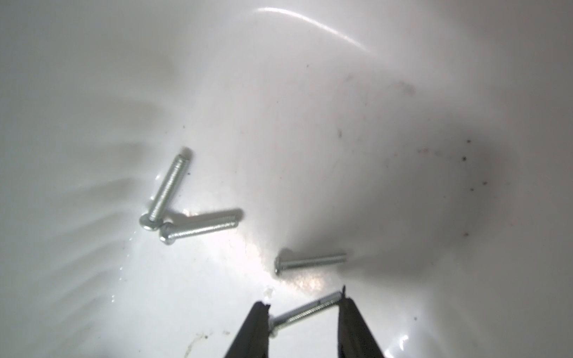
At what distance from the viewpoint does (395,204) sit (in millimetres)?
98

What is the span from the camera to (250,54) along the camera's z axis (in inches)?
3.48

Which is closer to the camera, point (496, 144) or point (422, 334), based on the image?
point (496, 144)

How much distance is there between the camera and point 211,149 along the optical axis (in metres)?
0.098

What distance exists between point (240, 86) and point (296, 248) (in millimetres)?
68

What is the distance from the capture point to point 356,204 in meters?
0.099

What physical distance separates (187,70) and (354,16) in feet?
0.205

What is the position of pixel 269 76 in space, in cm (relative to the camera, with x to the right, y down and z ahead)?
(-0.6, -3.6, 9.0)

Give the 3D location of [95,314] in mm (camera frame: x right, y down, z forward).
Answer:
(-93, 62, 117)

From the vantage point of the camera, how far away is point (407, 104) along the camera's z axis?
0.088 m

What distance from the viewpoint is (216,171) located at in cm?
10.0

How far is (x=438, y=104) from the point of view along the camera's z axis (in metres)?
0.087

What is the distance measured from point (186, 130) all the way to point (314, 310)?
0.311 ft

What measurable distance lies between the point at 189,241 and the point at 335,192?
69 mm

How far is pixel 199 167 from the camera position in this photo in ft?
0.331

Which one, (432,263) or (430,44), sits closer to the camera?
(430,44)

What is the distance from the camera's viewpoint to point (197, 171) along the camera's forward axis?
10.1 centimetres

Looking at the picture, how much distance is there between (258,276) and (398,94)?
0.093 meters

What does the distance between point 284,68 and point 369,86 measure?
0.106 feet

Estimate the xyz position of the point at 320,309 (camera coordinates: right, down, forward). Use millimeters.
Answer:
(16, 57, 111)
